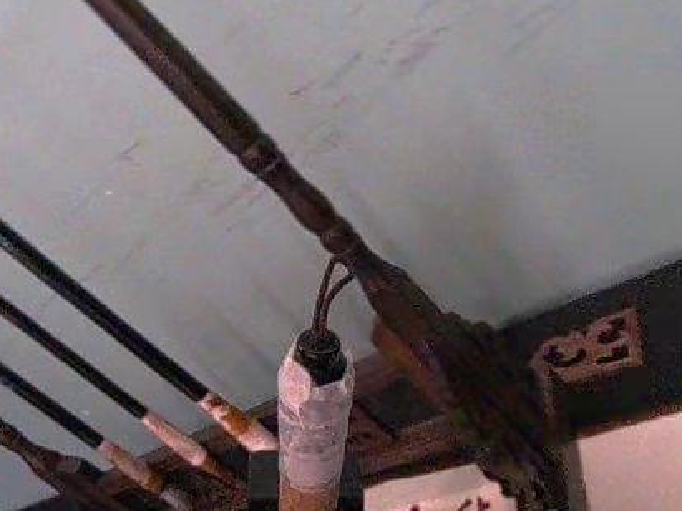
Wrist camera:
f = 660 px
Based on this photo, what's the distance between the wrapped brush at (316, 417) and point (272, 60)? Approx. 0.228 meters.
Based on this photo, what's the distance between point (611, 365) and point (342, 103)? Approx. 0.180 meters.
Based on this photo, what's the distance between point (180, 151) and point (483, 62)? Approx. 0.167 meters.
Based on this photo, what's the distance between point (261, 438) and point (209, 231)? Approx. 0.150 meters.
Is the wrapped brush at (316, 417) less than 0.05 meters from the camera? No.
